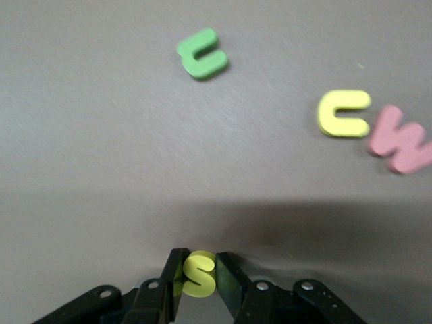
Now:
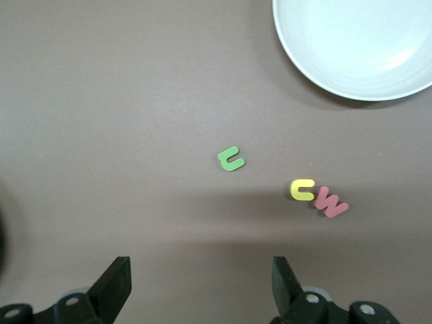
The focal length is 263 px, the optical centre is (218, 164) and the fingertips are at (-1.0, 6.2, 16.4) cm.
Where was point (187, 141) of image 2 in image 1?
[123, 24]
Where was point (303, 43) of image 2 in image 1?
out of view
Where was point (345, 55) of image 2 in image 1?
out of view
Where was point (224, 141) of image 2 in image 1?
[190, 22]
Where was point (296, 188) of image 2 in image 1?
[331, 110]
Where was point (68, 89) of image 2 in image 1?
out of view
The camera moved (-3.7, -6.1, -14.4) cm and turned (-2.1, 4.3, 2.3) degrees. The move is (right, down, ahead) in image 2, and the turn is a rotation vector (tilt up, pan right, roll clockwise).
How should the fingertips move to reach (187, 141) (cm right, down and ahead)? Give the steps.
Match in image 1: (123, 24)
Lens distortion: small
Without the rotation = (123, 24) rotated by (2.1, -4.3, -2.3) degrees = (92, 11)
Shift in y = 11 - 141 = -130 px
Pixels from centre = 11 - 164 = -153 px
Depth = (focal length · move down - pixels from centre · move ahead) / shift = (263 · (-6.1) - (-153) · (-14.4)) / (-130) = (-1604.3 - 2203.2) / (-130) = -3807.5 / (-130) = 29.3 cm
Right of the camera = (x - centre x) · depth / focal length = (187 - 218) · 29.3 / 263 = -3.5 cm
Down from the camera = (y - centre y) · depth / focal length = (141 - 164) · 29.3 / 263 = -2.6 cm
From the fingertips = (right, down, depth) - fingertips = (-3.5, -2.6, 29.3) - (-1.0, 6.2, 16.4) = (-2.5, -8.8, 12.9) cm
Would closing now pinch that exact spot? no
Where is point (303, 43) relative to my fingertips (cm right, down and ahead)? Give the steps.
Match in image 1: out of view, so can't triangulate
Depth by eye ≈ 26.7 cm
Right of the camera ≈ 8.8 cm
Down from the camera ≈ -12.5 cm
From the fingertips = (right, down, depth) - fingertips = (8.8, -12.5, 26.7) - (-1.0, 6.2, 16.4) = (9.8, -18.7, 10.3) cm
Would closing now pinch that exact spot? no
